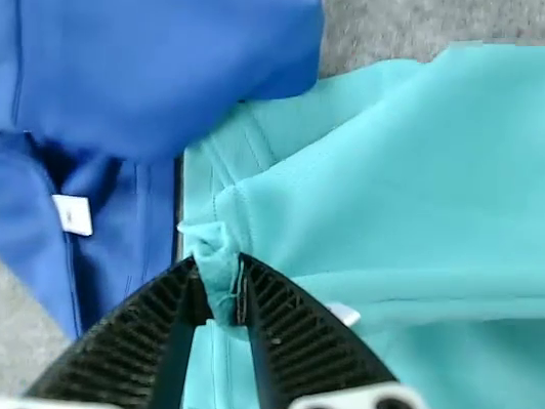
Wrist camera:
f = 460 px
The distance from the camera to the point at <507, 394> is one hundred seventy millimetres.
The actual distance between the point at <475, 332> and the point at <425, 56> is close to one hundred six millimetres.
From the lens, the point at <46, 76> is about one hundred thirty-four millimetres away.
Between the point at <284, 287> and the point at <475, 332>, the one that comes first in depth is the point at <284, 287>.
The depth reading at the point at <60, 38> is one hundred twenty-eight millimetres.
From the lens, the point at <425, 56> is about one hundred eighty-nine millimetres away.
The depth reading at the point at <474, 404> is one hundred sixty-nine millimetres.
